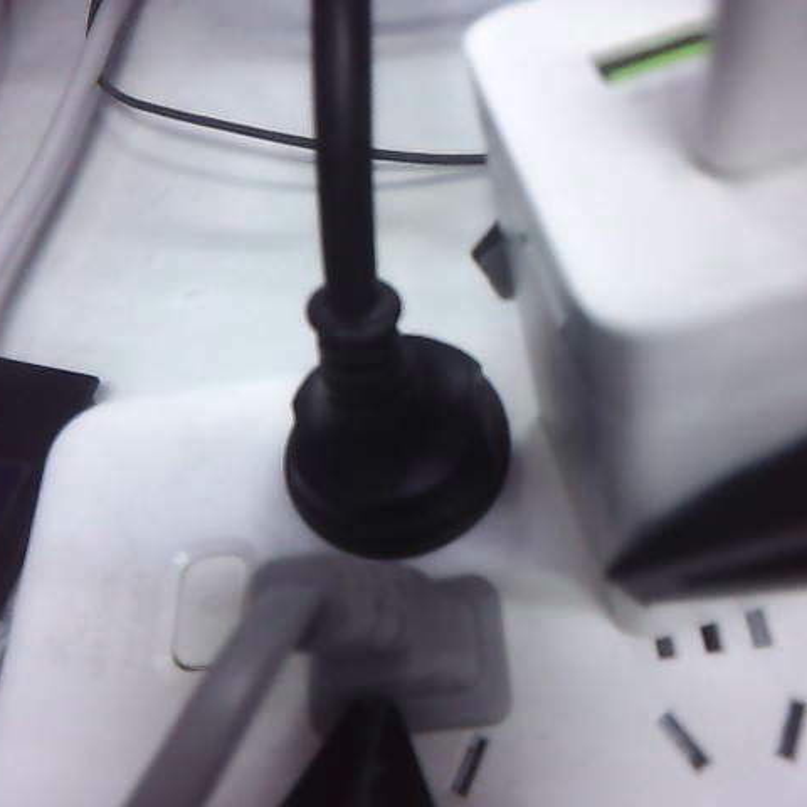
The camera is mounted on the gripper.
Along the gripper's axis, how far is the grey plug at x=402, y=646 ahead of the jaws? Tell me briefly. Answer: Still 7 mm.
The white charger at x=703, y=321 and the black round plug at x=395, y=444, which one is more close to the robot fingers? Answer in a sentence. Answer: That would be the black round plug.
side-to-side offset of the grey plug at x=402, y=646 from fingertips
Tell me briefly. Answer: Looks like 3 mm to the right.
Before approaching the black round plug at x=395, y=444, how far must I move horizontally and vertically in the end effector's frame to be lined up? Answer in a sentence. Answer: It's 2 mm to the right and 25 mm up.
